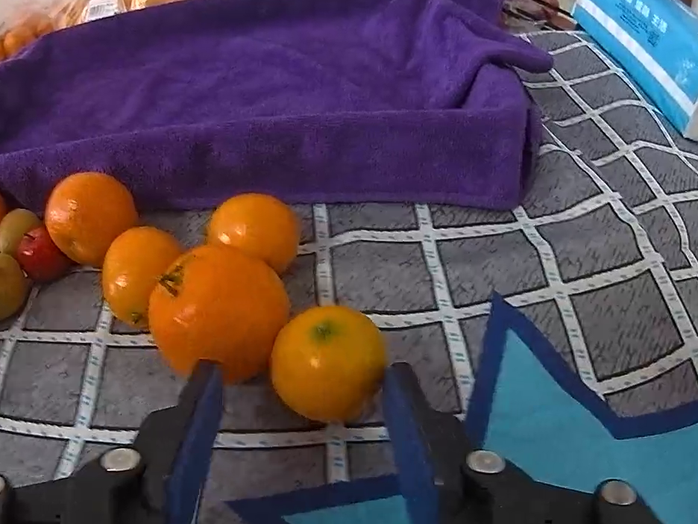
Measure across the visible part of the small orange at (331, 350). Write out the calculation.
Actual size ≈ 3.2 cm
Opposite edges: (308, 419), (346, 307)
Size in the image = √((346 - 308)² + (419 - 307)²) = 118 px
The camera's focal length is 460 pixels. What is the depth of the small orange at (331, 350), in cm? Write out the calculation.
Depth = focal length × actual size / size in the image = 460 × 3.2 / 118 = 12.5 cm
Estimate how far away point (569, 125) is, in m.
0.215
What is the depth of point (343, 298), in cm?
16.0
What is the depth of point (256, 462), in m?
0.121
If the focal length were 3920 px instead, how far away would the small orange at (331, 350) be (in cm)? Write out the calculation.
Depth = focal length × actual size / size in the image = 3920 × 3.2 / 118 = 106.3 cm
